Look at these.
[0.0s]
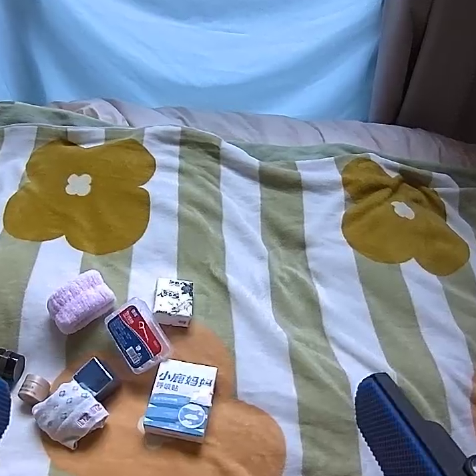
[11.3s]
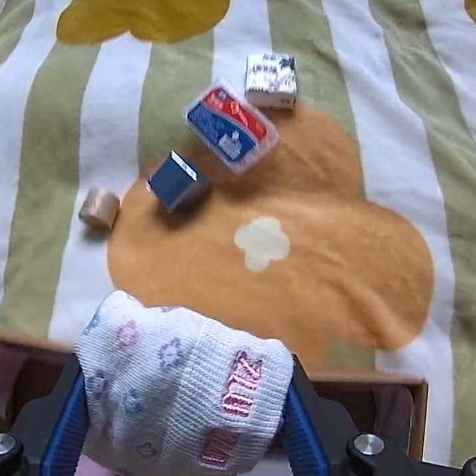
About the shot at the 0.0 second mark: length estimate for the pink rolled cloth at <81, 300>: 8 cm
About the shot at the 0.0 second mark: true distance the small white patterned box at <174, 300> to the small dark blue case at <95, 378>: 14 cm
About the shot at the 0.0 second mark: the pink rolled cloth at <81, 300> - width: 6 cm
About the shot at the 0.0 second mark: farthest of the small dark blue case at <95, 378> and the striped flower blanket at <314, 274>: The striped flower blanket
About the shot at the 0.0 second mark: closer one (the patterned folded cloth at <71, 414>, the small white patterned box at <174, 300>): The patterned folded cloth
